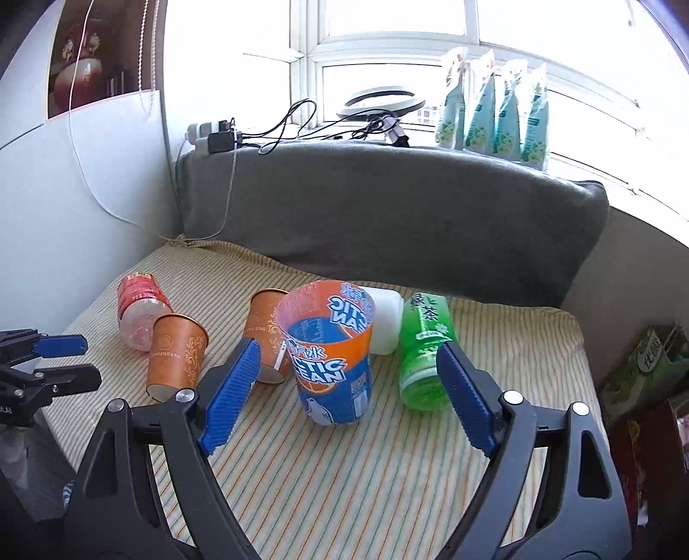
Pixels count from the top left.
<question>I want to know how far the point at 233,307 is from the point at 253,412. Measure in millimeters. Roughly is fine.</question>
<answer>178</answer>
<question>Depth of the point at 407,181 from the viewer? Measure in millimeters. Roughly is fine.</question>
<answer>353</answer>
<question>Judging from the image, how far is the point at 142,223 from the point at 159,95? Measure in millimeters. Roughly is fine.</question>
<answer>322</answer>
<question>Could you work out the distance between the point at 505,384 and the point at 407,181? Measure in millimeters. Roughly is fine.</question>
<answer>291</answer>
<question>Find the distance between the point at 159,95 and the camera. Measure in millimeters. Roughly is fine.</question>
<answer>409</answer>
